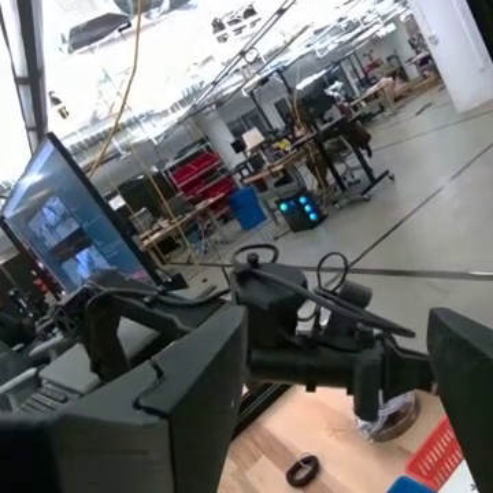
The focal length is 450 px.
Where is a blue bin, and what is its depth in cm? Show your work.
Position in the image: (245, 206)
Endpoints: (238, 190), (256, 226)
Size in pixels = sqrt((256 - 238)^2 + (226 - 190)^2) = 40 px
Real size: about 50.8 cm
Depth = focal length * real size / size in pixels = 450 * 50.8 / 40 = 571.5 cm
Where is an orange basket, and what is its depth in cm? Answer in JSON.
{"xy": [430, 466], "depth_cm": 50.5}
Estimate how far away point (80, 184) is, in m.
1.04
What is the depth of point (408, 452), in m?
0.59
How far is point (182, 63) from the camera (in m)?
4.91
